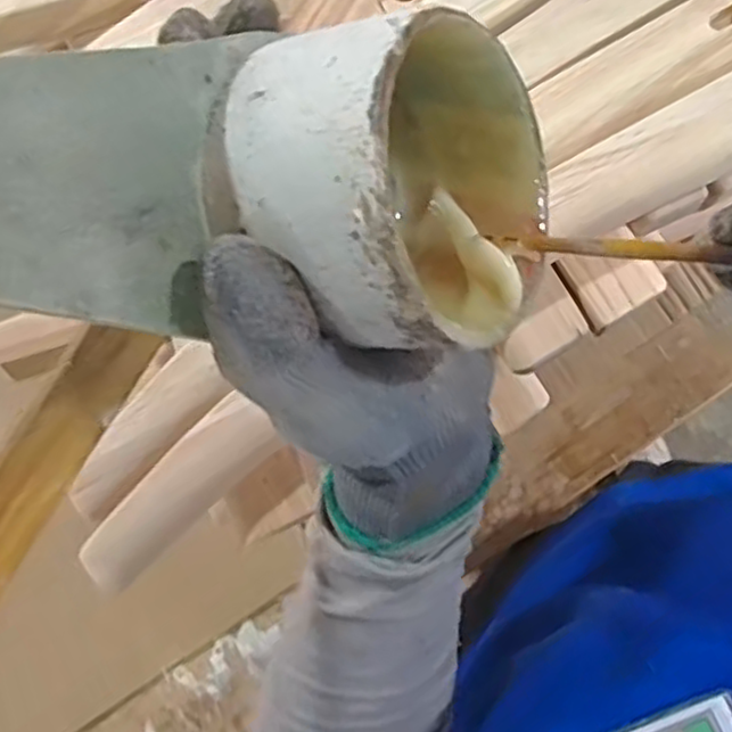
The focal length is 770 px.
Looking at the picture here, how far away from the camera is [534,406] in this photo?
0.507 meters

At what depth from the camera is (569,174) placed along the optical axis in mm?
353

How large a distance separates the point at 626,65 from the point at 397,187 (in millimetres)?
201

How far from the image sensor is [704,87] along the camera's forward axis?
351 mm

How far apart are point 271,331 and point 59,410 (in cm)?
7.6

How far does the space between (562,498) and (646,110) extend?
0.982 feet

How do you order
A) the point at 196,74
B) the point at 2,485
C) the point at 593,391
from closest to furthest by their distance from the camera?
the point at 196,74 → the point at 2,485 → the point at 593,391

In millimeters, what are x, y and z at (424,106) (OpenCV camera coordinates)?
(18, -77, 214)

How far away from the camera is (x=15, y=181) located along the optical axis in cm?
14.2

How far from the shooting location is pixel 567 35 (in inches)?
14.41

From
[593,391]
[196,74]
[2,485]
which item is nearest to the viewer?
[196,74]

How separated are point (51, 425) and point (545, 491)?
0.416 meters

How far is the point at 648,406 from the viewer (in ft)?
1.827

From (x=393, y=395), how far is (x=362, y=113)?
7.5 cm

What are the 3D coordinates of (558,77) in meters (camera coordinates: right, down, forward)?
(0.099, -0.148, 0.364)

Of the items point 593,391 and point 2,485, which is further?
point 593,391

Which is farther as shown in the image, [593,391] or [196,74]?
[593,391]

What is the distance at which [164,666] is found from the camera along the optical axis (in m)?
0.600

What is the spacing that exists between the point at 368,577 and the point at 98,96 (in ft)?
0.551

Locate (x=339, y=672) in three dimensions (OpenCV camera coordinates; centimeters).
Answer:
(-0.5, 10.0, 28.8)

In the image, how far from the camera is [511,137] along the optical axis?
0.666 feet

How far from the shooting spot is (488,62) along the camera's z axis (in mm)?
188
